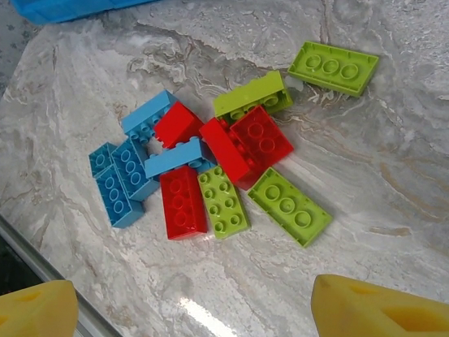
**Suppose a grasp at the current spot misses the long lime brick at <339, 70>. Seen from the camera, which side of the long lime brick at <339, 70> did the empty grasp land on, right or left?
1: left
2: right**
1

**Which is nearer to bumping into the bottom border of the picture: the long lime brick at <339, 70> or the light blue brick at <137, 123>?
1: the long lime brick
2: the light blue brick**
2

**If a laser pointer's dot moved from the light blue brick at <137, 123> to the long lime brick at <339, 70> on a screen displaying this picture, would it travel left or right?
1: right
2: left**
1

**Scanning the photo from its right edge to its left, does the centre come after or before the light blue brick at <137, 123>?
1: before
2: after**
1

